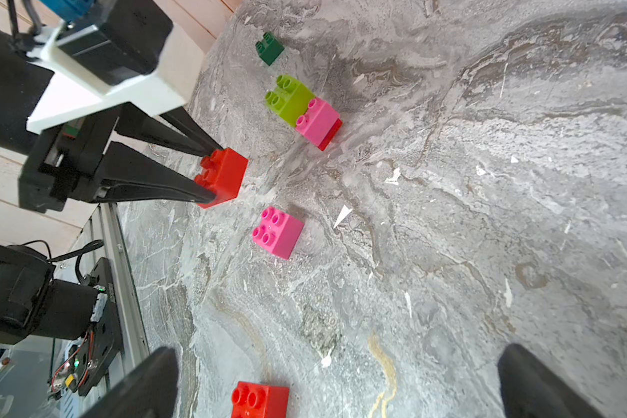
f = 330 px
With a dark bar growing down from the image's top, would the lime green brick at pixel (288, 100) stay uncovered longer than the pink brick at pixel (278, 231)? No.
If rows were numbered upward starting from the bottom edge, which of the pink brick at pixel (278, 231) or the lime green brick at pixel (288, 100) would be in a higher-numbered row? The lime green brick.
